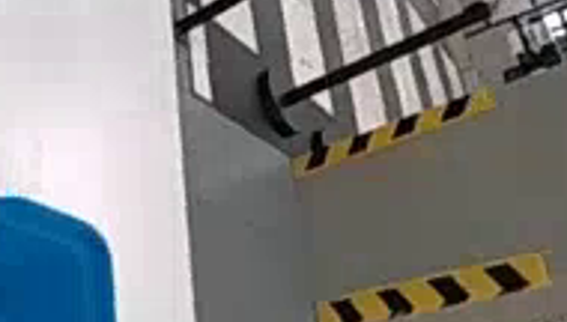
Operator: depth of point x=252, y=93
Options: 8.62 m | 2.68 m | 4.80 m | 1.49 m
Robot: 2.68 m
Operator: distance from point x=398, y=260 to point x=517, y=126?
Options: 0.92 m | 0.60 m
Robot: 0.60 m
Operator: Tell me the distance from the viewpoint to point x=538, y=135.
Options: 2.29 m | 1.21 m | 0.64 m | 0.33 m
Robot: 2.29 m
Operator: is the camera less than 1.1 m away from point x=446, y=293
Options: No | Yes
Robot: No
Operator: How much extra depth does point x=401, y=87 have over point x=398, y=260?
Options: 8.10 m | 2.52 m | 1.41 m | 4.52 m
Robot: 2.52 m
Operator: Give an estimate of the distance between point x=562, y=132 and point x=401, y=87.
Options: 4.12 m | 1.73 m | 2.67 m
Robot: 2.67 m
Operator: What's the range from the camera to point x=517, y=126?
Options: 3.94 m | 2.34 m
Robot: 2.34 m
